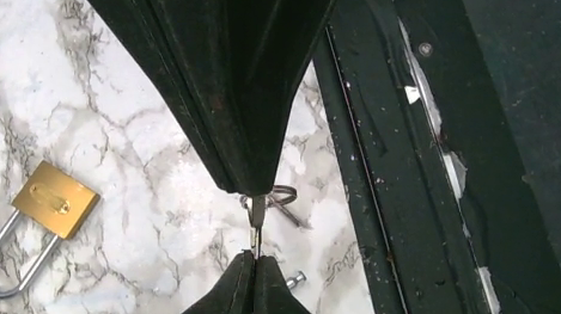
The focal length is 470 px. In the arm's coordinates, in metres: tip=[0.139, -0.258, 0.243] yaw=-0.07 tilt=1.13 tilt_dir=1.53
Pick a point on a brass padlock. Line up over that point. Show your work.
Brass padlock: pixel (53, 198)
Spot straight below the gripper: (285, 305)
Gap right in the image ≈ -0.187 m
Gap up in the image ≈ 0.084 m
Image right, in the arm's axes = (cos(yaw), sin(yaw)) = (cos(-0.07), sin(-0.07)) = (0.998, -0.070)
Image up, in the arm's axes = (-sin(yaw), cos(yaw)) = (0.070, 0.998)
Move = gap right × image right + gap up × image up = -0.187 × (0.998, -0.070) + 0.084 × (0.070, 0.998) = (-0.181, 0.097) m
Goal = tip + move = (0.139, -0.258) + (-0.181, 0.097) = (-0.042, -0.161) m
Length of the move = √((-0.181)² + 0.097²) = 0.205 m
Already lined up (within 0.02 m)? 0.205 ≥ 0.02, so no
